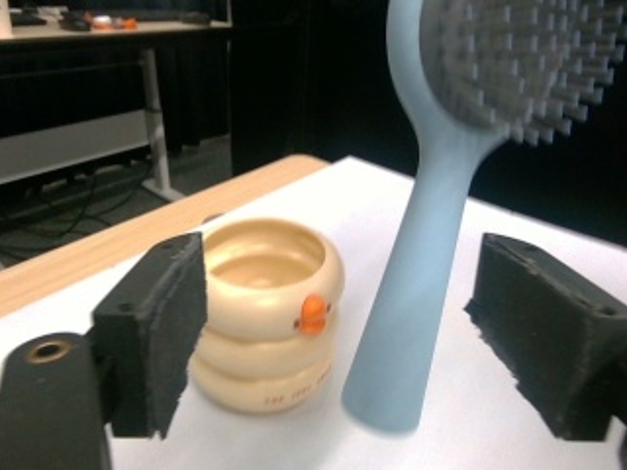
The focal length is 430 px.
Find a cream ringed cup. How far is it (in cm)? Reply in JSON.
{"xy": [267, 314], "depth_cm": 23.0}
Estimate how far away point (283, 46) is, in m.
1.406
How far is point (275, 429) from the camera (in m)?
0.271
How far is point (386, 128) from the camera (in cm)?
118.3
